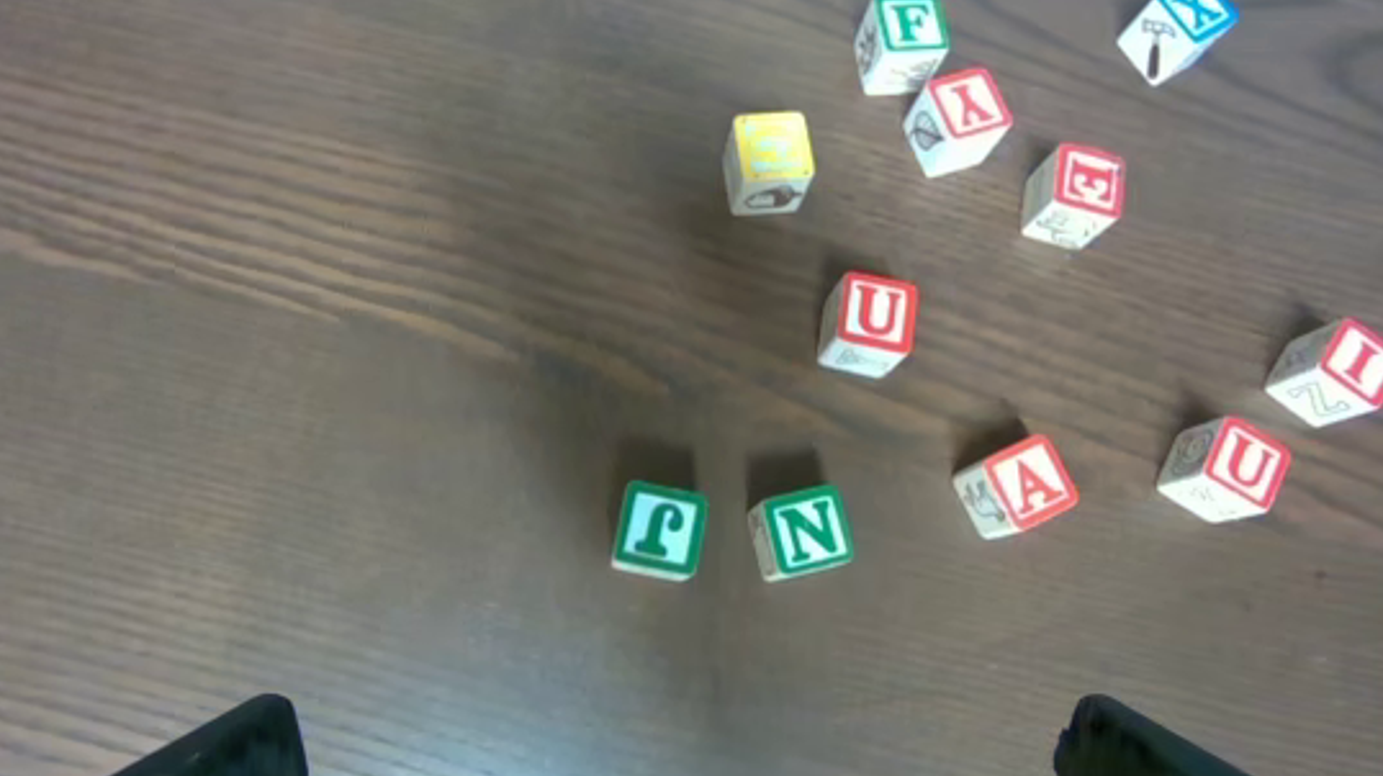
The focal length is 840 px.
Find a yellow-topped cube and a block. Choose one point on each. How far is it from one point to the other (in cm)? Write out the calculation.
Yellow-topped cube: at (767, 158), depth ≈ 34.6 cm
Block: at (1340, 368), depth ≈ 34.6 cm
Difference across the image ≈ 25.5 cm
Depth difference = 34.6 - 34.6 = 0.0 cm
Straight-line distance = √(difference across the image² + depth difference²) = √(25.5² + 0.0²) = 25.5 cm
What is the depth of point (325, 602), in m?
0.316
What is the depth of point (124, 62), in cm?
36.0
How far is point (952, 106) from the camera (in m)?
0.359
